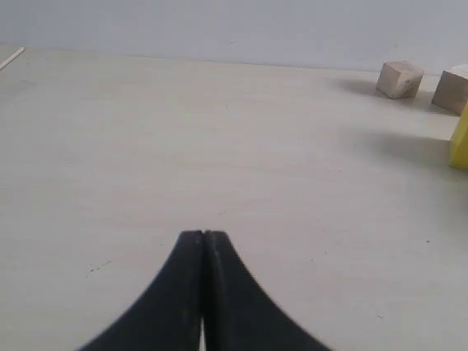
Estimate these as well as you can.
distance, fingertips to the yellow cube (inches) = 17
